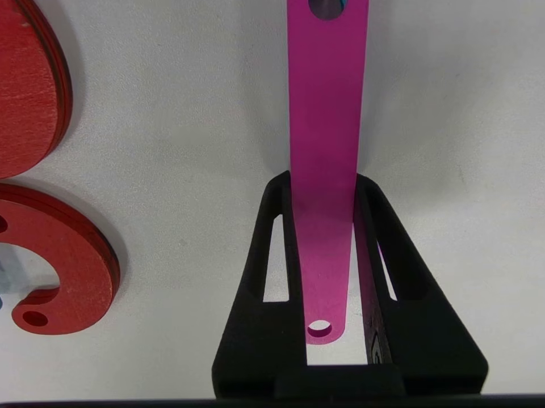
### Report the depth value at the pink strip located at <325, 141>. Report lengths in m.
about 0.100 m

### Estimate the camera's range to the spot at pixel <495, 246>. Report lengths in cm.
about 14.1 cm

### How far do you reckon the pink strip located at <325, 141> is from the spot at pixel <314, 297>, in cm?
about 5.9 cm

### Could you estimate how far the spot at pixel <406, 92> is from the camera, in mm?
about 110 mm

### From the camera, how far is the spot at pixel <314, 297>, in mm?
about 130 mm

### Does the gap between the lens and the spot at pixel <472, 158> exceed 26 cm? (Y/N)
N

